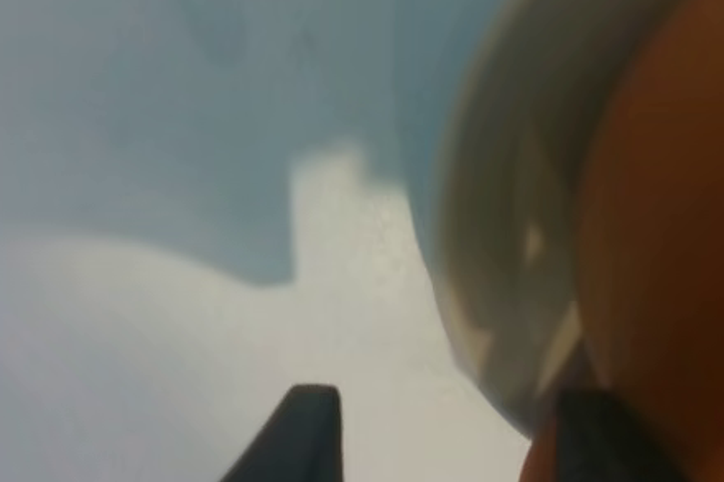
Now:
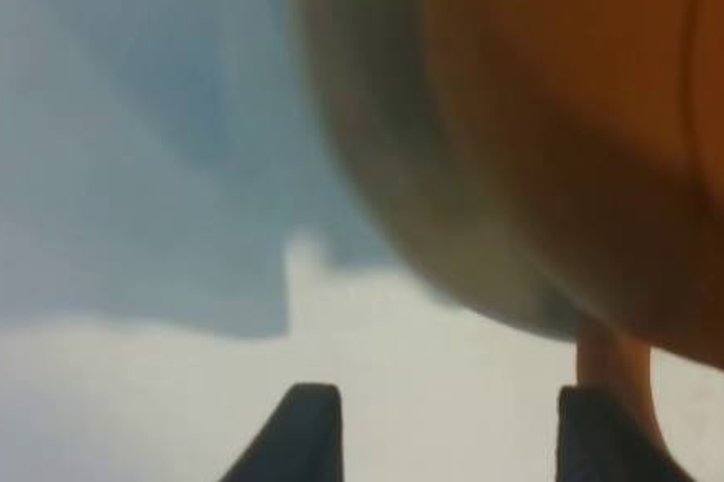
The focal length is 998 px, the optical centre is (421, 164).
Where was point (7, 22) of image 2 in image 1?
[224, 174]
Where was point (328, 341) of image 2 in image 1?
[440, 461]
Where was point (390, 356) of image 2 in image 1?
[491, 479]
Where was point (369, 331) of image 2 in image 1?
[477, 457]
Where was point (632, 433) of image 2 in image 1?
on the gripper
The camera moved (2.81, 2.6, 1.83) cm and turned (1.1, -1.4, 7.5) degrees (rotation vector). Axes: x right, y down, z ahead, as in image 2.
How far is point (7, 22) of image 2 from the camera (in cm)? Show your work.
Same point in image 1: (224, 174)
Lens distortion: small
With the camera's turn undone = (224, 174) rotated by (-1.1, 1.4, -7.5) degrees = (253, 217)
Shift in x = 253 − 7 = 246 px
Pixels from centre = 253 − 421 = -168 px
Depth = (focal length × move right − pixels from centre × move ahead) / shift = (998 × 2.81 − (-168) × 1.83) / 246 = (2804.38 − (-307.44)) / 246 = 3111.82 / 246 = 12.6 cm
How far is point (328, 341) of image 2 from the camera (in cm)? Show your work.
Same point in image 1: (440, 461)
Lens distortion: small
With the camera's turn undone = (440, 461) rotated by (-1.1, 1.4, -7.5) degrees = (505, 476)
Shift in x = 505 − 328 = 177 px
Pixels from centre = 505 − 421 = 84 px
Depth = (focal length × move right − pixels from centre × move ahead) / shift = (998 × 2.81 − 84 × 1.83) / 177 = (2804.38 − 153.72) / 177 = 2650.66 / 177 = 15.0 cm
